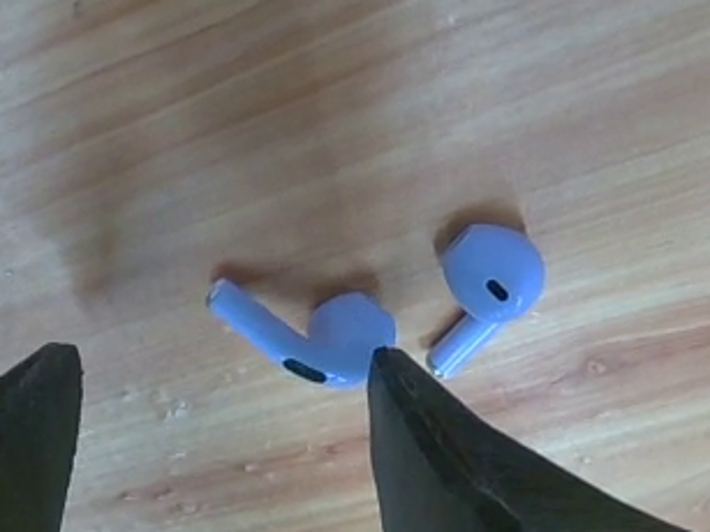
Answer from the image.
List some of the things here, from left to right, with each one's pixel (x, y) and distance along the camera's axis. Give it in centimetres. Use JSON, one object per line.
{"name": "blue wireless earbud", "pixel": [341, 341], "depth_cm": 15.6}
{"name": "blue wireless earbud", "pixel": [496, 274], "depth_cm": 14.5}

